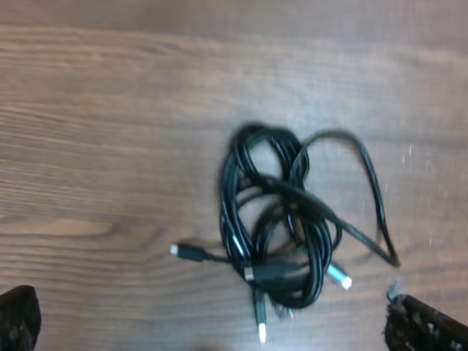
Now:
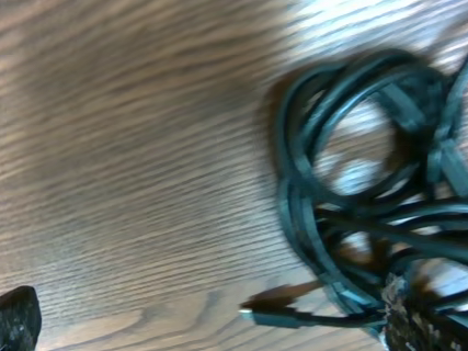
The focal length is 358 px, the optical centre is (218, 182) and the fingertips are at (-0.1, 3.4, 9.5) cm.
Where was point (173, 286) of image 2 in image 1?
[141, 214]
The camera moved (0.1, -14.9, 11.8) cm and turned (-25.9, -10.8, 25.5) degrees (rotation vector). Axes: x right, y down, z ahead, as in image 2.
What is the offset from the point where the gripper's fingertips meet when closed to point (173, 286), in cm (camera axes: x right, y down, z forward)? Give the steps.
In image 1: (141, 214)
Lens distortion: small
Without the rotation = (141, 214) rotated by (25.9, 10.8, -25.5) degrees = (192, 69)
Parallax in y = 69 - 286 = -217 px
Pixels from centre = 69 - 182 = -113 px
Depth = (focal length * move down - pixels from centre * move ahead) / parallax = (358 * (-14.9) - (-113) * 11.8) / (-217) = (-5334.2 - (-1333.4)) / (-217) = -4000.8 / (-217) = 18.4 cm
Right of the camera = (x - centre x) * depth / focal length = (173 - 218) * 18.4 / 358 = -2.3 cm
Down from the camera = (y - centre y) * depth / focal length = (286 - 182) * 18.4 / 358 = 5.3 cm
Offset = (right, down, depth) - fingertips = (-2.3, 5.3, 18.4) - (-0.1, 3.4, 9.5) = (-2.2, 1.9, 8.9) cm
Is that point where the fingertips would close? no
